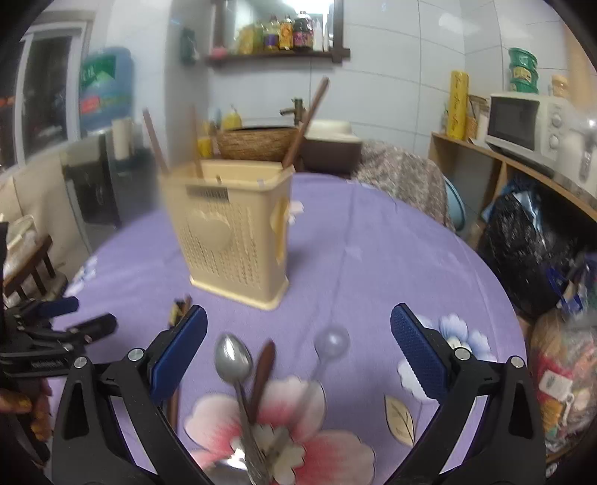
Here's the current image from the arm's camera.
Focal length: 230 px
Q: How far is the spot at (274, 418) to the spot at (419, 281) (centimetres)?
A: Approximately 26.9 cm.
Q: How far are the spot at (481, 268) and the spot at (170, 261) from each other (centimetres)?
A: Approximately 55.0 cm.
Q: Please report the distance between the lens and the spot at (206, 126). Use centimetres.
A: Approximately 111.5 cm.
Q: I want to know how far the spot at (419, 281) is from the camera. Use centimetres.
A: Approximately 30.7 cm.
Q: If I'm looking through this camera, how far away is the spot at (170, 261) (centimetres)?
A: Approximately 33.3 cm.
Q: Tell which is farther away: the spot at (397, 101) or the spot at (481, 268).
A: The spot at (397, 101).
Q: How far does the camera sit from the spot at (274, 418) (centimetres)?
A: Approximately 15.7 cm.
